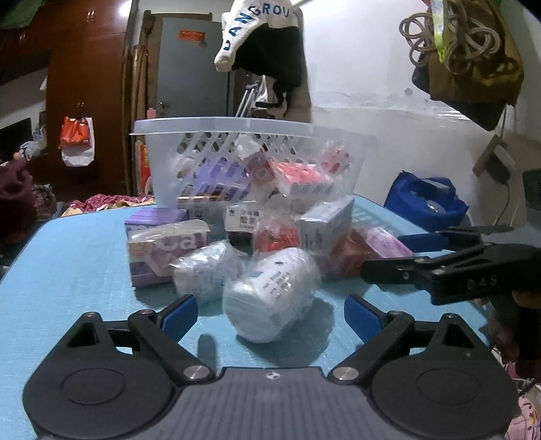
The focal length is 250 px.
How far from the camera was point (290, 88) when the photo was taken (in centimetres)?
120.9

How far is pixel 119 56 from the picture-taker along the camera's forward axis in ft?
4.747

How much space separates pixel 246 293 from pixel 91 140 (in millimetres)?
2322

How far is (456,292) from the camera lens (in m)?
0.113

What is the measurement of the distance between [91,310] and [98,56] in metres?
2.442

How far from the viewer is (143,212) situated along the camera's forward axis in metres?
0.230

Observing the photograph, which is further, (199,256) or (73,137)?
(73,137)

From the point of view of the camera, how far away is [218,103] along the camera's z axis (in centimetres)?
237.0

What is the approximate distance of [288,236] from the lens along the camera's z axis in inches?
8.22

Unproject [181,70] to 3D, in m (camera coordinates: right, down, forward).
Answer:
(-0.901, -1.713, 2.010)

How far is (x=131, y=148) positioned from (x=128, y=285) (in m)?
2.425

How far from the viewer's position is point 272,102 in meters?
1.270

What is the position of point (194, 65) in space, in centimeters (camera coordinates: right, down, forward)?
(-78.1, -178.7, 204.2)

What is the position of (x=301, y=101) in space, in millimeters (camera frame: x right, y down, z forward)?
(171, -761, 1234)

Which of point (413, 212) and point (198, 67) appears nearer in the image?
point (413, 212)

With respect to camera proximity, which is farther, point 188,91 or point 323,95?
point 188,91

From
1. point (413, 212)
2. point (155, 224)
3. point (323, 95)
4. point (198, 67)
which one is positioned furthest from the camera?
point (198, 67)

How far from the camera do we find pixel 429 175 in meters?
0.670

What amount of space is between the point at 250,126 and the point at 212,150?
43mm

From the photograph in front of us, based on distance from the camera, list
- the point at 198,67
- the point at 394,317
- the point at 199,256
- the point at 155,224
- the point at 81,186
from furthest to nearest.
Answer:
1. the point at 198,67
2. the point at 81,186
3. the point at 155,224
4. the point at 199,256
5. the point at 394,317

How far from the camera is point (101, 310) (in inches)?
6.15

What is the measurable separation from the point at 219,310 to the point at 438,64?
0.622m

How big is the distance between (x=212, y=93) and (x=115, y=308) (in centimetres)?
270.7
